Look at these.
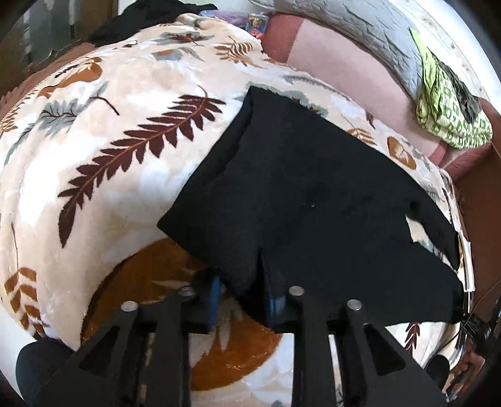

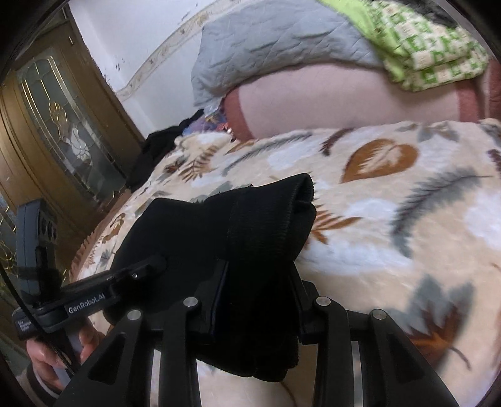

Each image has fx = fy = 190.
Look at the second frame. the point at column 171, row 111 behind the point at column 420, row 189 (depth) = 0.781 meters.
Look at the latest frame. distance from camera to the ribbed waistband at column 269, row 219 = 0.119 meters.
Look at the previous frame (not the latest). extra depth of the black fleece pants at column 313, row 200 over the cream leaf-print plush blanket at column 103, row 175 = 0.037 meters.
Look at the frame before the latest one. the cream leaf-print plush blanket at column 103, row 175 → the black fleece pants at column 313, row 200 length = 0.181 meters.
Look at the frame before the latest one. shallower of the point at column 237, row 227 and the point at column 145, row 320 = The point at column 145, row 320.
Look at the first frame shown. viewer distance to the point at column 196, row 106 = 0.201 meters.
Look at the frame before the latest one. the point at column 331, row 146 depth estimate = 0.210 meters.
